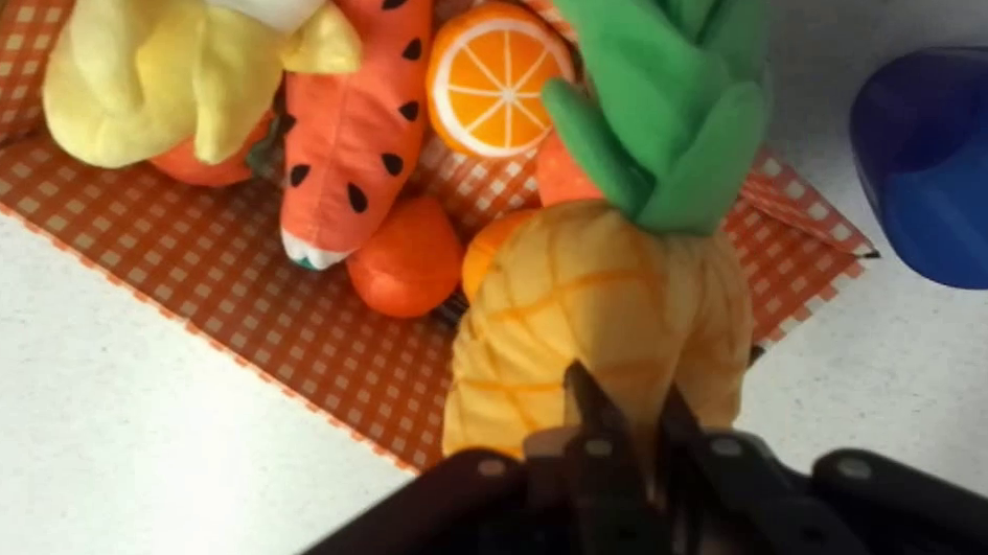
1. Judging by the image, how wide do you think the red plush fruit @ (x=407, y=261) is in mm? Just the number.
49
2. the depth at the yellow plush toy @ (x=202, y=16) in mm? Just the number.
231
